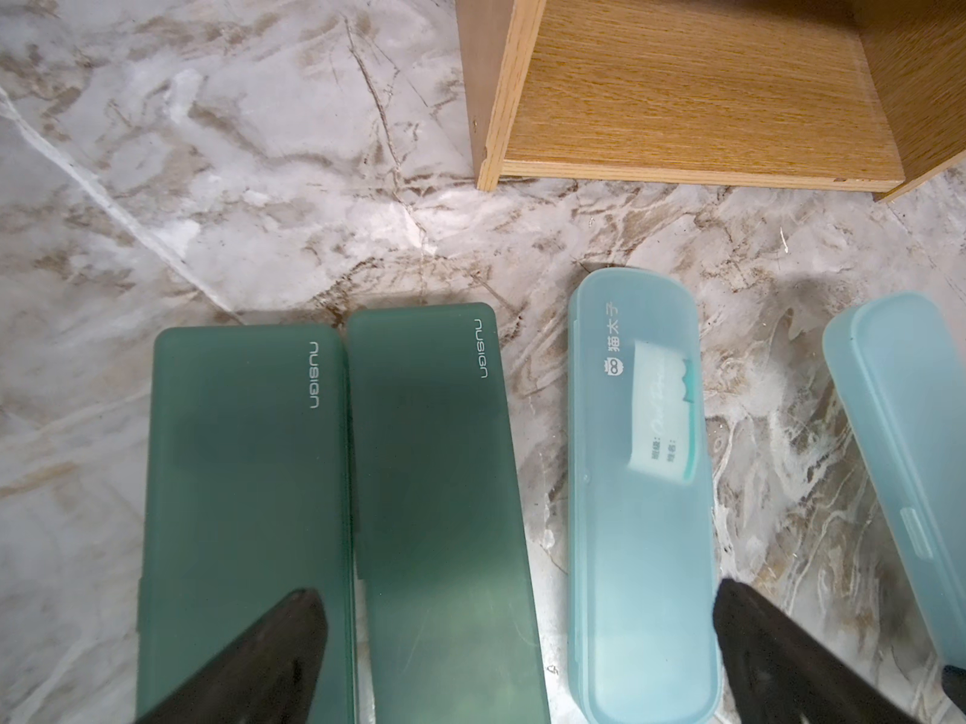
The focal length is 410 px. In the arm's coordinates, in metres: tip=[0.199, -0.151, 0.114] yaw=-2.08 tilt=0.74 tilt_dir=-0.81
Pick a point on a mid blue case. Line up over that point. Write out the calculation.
Mid blue case: pixel (637, 501)
Where the gripper would land: (470, 547)
Gap right in the image ≈ 0.084 m
Gap up in the image ≈ 0.016 m
Image right, in the arm's axes = (cos(yaw), sin(yaw)) = (cos(-2.08), sin(-2.08)) = (-0.487, -0.873)
Image up, in the arm's axes = (-sin(yaw), cos(yaw)) = (0.873, -0.487)
Move = gap right * image right + gap up * image up = 0.084 * (-0.487, -0.873) + 0.016 * (0.873, -0.487) = (-0.027, -0.081) m
Goal = tip + move = (0.199, -0.151) + (-0.027, -0.081) = (0.172, -0.232) m
Distance to move = sqrt((-0.027)^2 + (-0.081)^2) = 0.085 m
Lined up to begin with (within 0.02 m)? 0.085 >= 0.02, so no
